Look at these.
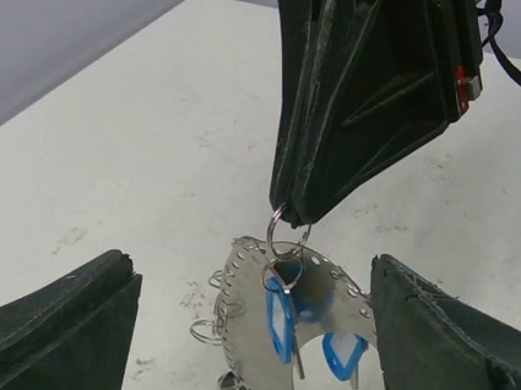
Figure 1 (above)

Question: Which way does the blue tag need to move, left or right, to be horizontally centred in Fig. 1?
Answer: Left.

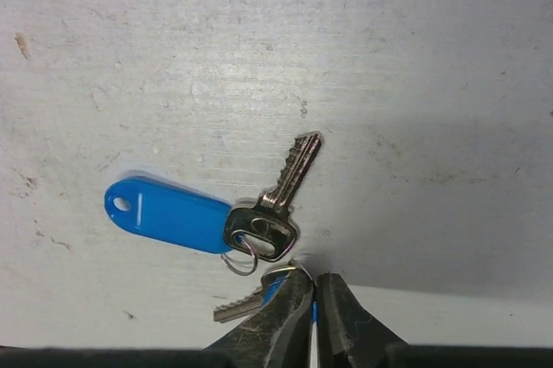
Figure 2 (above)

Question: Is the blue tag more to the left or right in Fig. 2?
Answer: Left.

